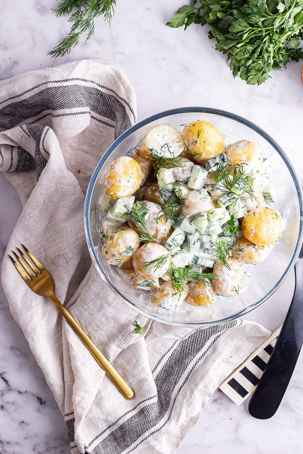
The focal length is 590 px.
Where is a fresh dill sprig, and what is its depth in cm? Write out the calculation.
Location: (185, 276)
Edges: (170, 278), (215, 276)
Size in the image = √((215 − 170)² + (278 − 276)²) = 45 px
True size ≈ 4.3 cm
Depth = focal length × true size ÷ size in the image = 590 × 4.3 ÷ 45 = 56.4 cm
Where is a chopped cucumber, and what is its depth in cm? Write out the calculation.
Location: (120, 210)
Edges: (108, 220), (134, 196)
Size in the image = √((134 − 108)² + (220 − 196)²) = 35 px
True size ≈ 3.3 cm
Depth = focal length × true size ÷ size in the image = 590 × 3.3 ÷ 35 = 55.6 cm
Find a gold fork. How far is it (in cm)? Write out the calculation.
Location: (46, 290)
Edges: (16, 248), (131, 396)
Size in the image = √((131 − 16)² + (396 − 248)²) = 187 px
True size ≈ 20.9 cm
Depth = focal length × true size ÷ size in the image = 590 × 20.9 ÷ 187 = 65.9 cm
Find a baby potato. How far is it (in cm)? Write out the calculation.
Location: (161, 143)
Edges: (136, 149), (182, 138)
Size in the image = √((182 − 136)² + (149 − 138)²) = 47 px
True size ≈ 4.4 cm
Depth = focal length × true size ÷ size in the image = 590 × 4.4 ÷ 47 = 55.2 cm
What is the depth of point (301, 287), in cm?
66.5
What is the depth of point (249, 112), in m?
0.68
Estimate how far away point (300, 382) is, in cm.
69.2
